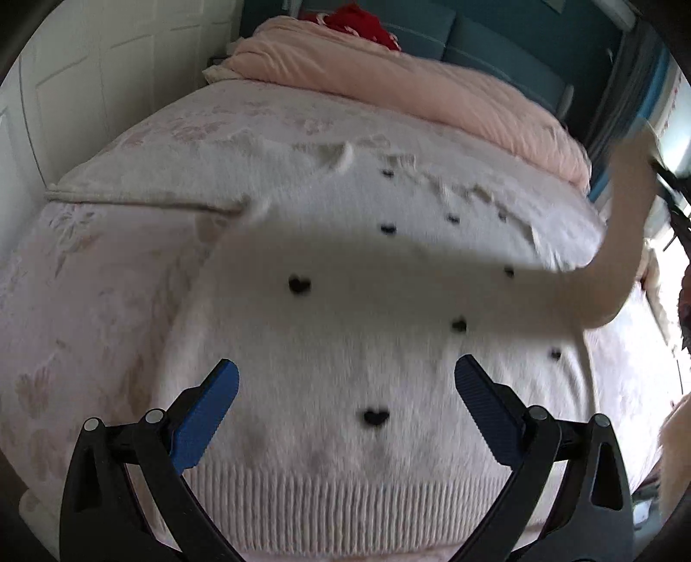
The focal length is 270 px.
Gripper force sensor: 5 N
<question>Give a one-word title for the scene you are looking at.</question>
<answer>Laundry</answer>
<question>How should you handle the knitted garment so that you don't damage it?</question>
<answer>Grip it gently and lift it slowly so the knit doesn't snag or stretch.</answer>
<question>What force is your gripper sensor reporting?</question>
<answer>My gripper force sensor is reporting 5 N.</answer>
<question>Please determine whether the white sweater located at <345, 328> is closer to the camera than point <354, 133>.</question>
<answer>Yep</answer>
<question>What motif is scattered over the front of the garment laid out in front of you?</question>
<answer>Small dark hearts are scattered over its front.</answer>
